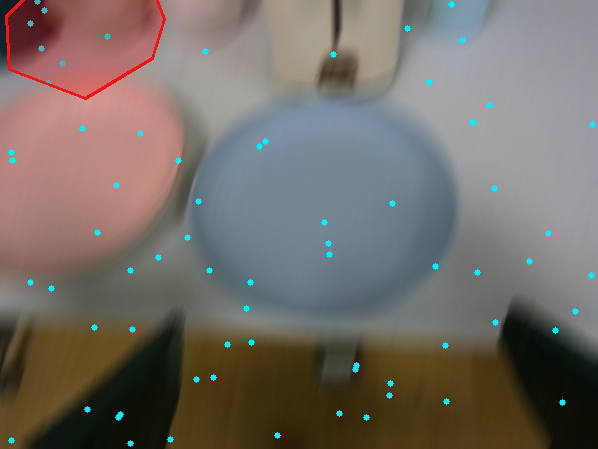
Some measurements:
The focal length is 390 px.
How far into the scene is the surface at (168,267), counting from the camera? 0.336 m
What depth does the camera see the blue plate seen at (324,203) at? 0.352 m
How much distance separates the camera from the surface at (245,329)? 0.309 m
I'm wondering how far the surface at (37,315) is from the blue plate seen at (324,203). 0.263 m
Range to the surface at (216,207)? 0.349 m
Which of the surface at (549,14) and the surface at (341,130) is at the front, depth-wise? the surface at (341,130)
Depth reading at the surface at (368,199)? 0.349 m
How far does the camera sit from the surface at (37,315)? 0.321 m
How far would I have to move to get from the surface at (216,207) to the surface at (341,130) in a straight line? 0.145 m
